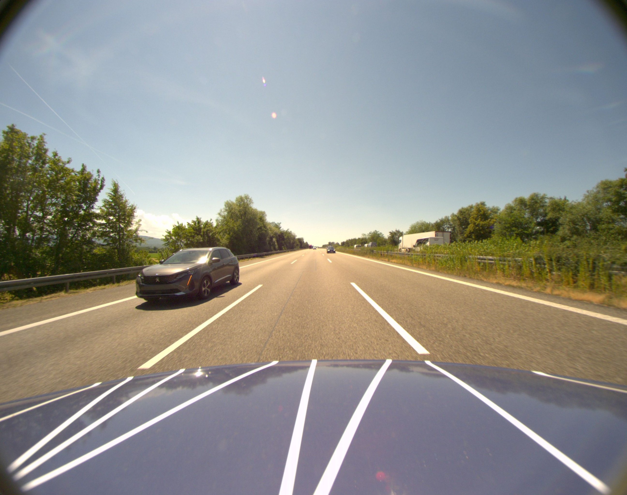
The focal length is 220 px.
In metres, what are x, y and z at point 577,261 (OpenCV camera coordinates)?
(7.94, 0.36, 6.65)

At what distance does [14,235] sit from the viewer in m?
10.1

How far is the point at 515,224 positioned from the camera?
31887 millimetres

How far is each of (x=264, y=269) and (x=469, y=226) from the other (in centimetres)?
4410

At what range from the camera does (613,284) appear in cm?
548

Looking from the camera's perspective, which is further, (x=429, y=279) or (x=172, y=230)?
(x=172, y=230)

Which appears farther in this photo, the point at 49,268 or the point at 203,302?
the point at 49,268

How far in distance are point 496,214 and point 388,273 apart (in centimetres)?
4191

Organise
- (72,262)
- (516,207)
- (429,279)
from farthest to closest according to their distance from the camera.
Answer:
1. (516,207)
2. (72,262)
3. (429,279)

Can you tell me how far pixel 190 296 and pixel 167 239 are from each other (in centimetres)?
2049

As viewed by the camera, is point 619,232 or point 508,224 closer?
point 619,232

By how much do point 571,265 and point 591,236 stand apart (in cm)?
2919

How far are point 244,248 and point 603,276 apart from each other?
39.0 meters

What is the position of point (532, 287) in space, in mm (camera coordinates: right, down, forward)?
(7289, 1247, 7370)

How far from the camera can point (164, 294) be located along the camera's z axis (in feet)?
19.9

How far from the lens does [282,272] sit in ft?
46.8

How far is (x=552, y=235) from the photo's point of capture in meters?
29.1

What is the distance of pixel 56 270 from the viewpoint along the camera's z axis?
1097 centimetres

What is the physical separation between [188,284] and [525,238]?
142 feet

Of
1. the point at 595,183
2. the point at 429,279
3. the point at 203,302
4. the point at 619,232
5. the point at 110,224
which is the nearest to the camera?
the point at 203,302

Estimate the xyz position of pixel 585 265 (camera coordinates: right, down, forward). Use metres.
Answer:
(7.65, 0.44, 6.21)

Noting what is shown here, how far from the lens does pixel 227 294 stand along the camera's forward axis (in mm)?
8056

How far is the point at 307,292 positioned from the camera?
7.88 meters
